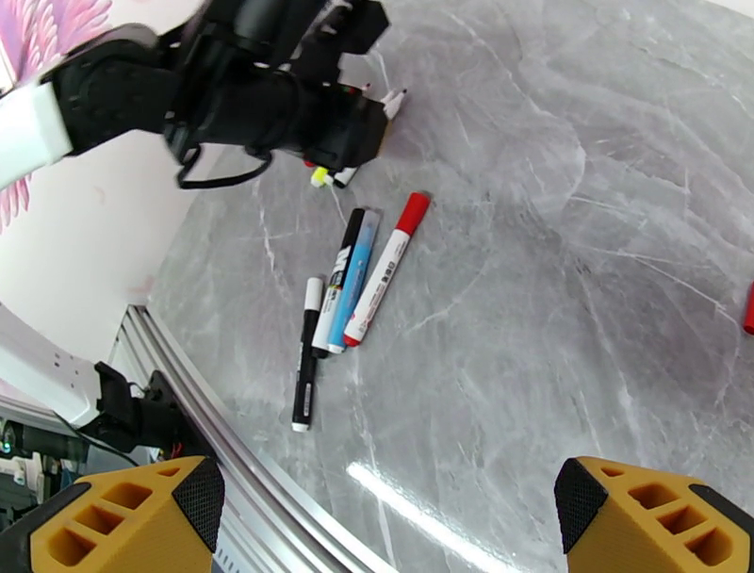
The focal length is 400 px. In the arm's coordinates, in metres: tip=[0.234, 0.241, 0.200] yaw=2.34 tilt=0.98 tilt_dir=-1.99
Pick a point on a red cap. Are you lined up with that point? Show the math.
Red cap: at (417, 205)
Spot straight below the gripper: (527, 455)
Error right in the picture ≈ -0.069 m
Error up in the picture ≈ 0.212 m
Picture right, in the arm's axes = (cos(yaw), sin(yaw)) = (cos(2.34), sin(2.34)) = (-0.696, 0.718)
Picture up, in the arm's axes = (-sin(yaw), cos(yaw)) = (-0.718, -0.696)
Move = error right · picture right + error up · picture up = -0.069 · (-0.696, 0.718) + 0.212 · (-0.718, -0.696) = (-0.104, -0.197) m
Goal = tip + move = (0.234, 0.241) + (-0.104, -0.197) = (0.130, 0.044) m
Distance to move = √((-0.104)² + (-0.197)²) = 0.223 m
Lined up (within 0.02 m)? 0.223 ≥ 0.02, so no
